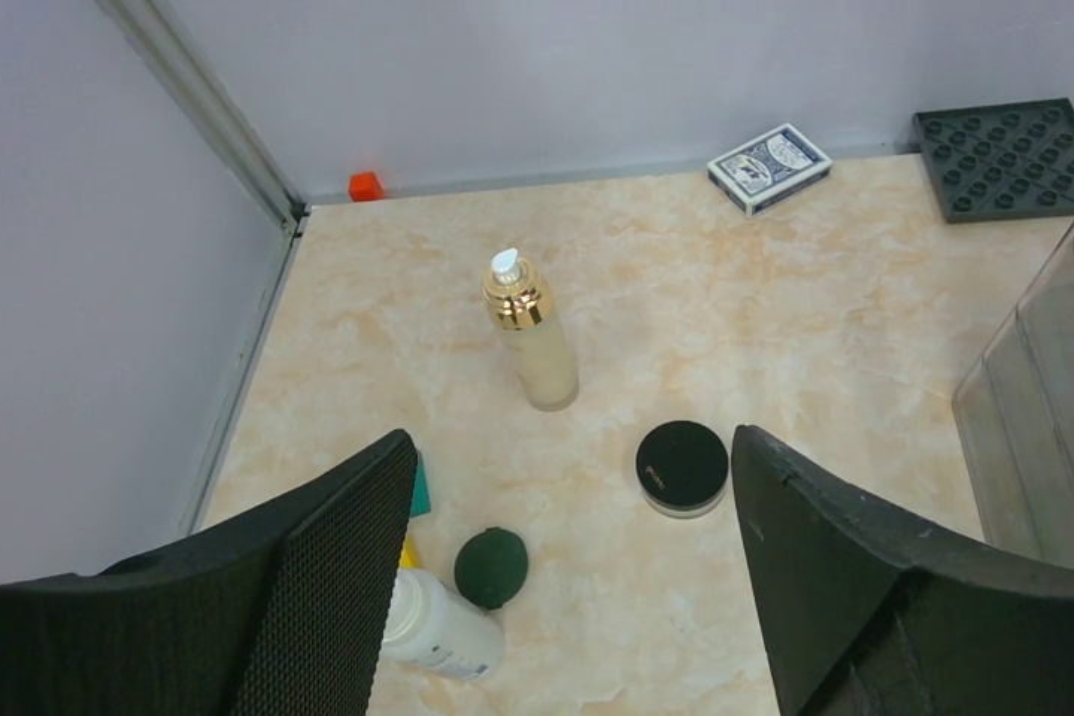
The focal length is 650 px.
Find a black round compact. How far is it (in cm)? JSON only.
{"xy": [682, 458], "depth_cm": 43.4}
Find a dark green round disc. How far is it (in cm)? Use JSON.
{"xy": [490, 570], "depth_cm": 43.5}
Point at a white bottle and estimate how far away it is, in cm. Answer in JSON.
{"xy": [442, 637], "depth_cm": 31.8}
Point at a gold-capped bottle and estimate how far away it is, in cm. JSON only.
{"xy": [516, 291], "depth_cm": 38.8}
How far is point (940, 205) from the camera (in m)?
0.540
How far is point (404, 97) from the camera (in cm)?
59.9
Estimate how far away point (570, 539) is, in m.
0.445
